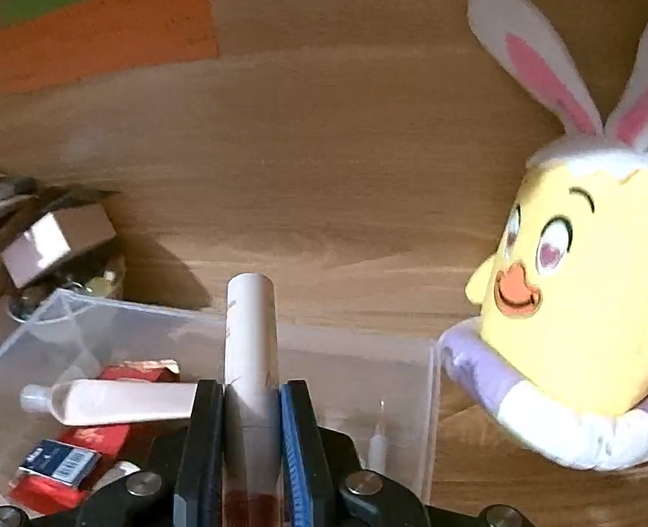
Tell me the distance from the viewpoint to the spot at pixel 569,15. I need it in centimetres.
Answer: Depth: 23.7 cm.
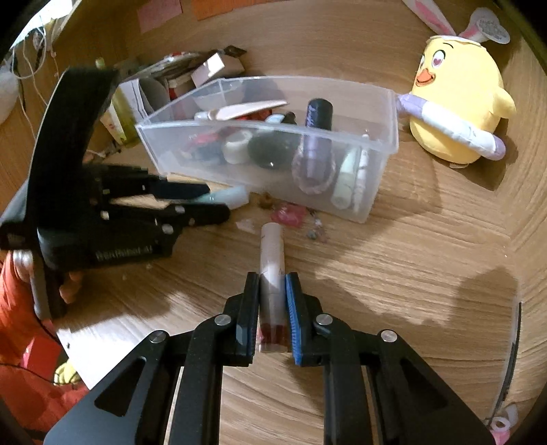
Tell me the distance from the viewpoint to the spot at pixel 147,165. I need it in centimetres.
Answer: Depth: 27.6 cm.
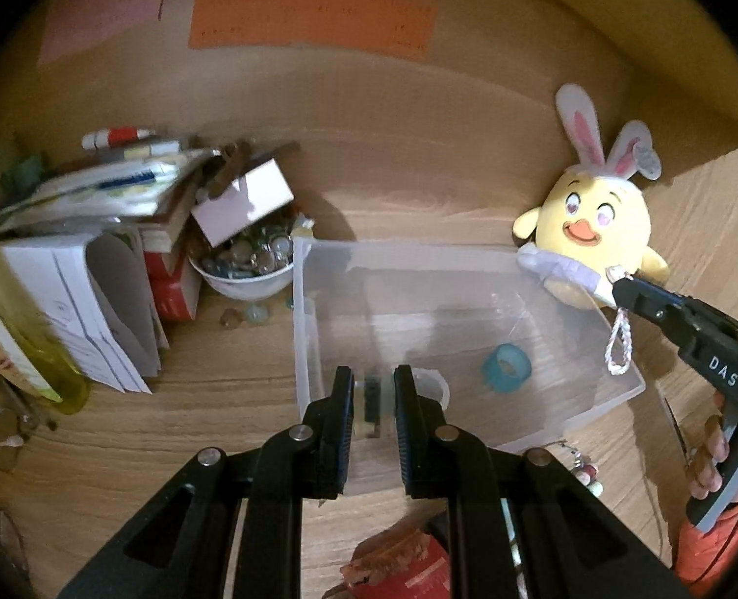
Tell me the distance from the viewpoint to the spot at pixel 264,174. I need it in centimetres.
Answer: Depth: 19.0 cm.
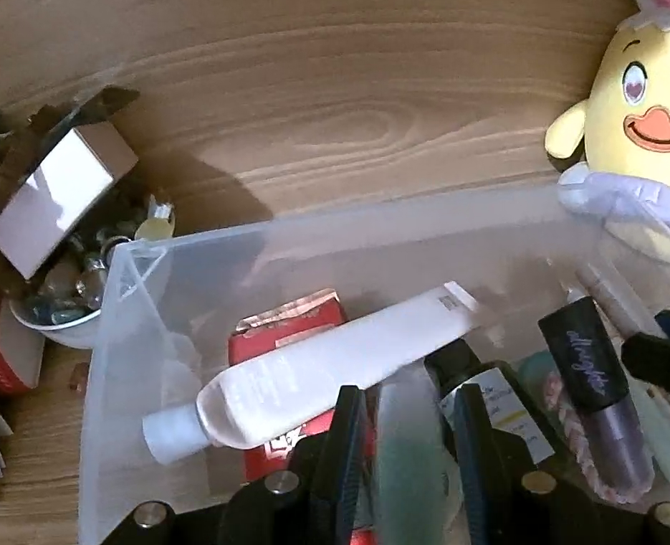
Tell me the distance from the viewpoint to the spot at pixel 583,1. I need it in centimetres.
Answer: Depth: 23.8 cm.
